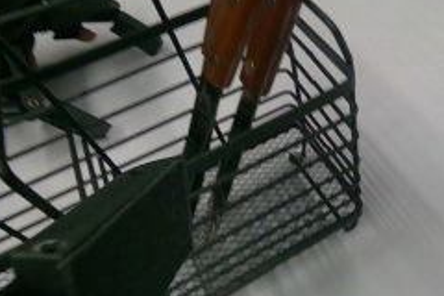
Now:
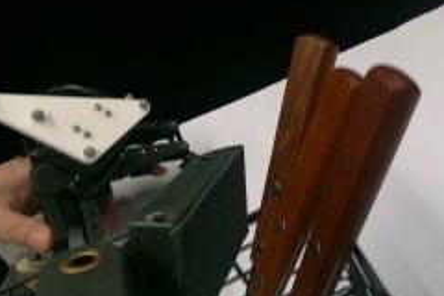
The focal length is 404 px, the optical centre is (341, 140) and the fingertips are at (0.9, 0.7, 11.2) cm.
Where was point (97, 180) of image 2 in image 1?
[17, 24]
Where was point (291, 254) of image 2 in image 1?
[244, 24]
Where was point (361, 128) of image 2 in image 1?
out of view
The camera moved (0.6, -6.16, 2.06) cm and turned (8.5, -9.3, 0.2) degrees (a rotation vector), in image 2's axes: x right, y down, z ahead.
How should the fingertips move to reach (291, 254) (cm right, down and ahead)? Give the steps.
Same point in image 1: (244, 24)
Lens distortion: small
With the camera's turn undone = (244, 24) rotated by (-8.5, 9.3, -0.2) degrees = (313, 89)
Disparity in y = 89 - 254 = -165 px
Pixels from centre = 89 - 140 = -51 px
Depth = (focal length * move down - pixels from centre * move ahead) / disparity = (404 * (-6.16) - (-51) * 2.06) / (-165) = (-2488.64 - (-105.06)) / (-165) = -2383.58 / (-165) = 14.4 cm
Right of the camera = (x - centre x) * depth / focal length = (291 - 341) * 14.4 / 404 = -1.8 cm
Down from the camera = (y - centre y) * depth / focal length = (254 - 140) * 14.4 / 404 = 4.1 cm
Offset = (right, down, depth) - fingertips = (-1.8, 4.1, 14.4) - (0.9, 0.7, 11.2) = (-2.7, 3.4, 3.2) cm
Would the fingertips close on that exact spot? no
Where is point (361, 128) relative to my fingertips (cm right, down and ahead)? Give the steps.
Same point in image 1: out of view, so can't triangulate
Estimated depth ~ 11.4 cm
Right of the camera = (x - centre x) * depth / focal length = (361 - 341) * 11.4 / 404 = 0.6 cm
Down from the camera = (y - centre y) * depth / focal length = (128 - 140) * 11.4 / 404 = -0.3 cm
Offset = (right, down, depth) - fingertips = (0.6, -0.3, 11.4) - (0.9, 0.7, 11.2) = (-0.3, -1.0, 0.2) cm
Would the fingertips close on that exact spot? yes
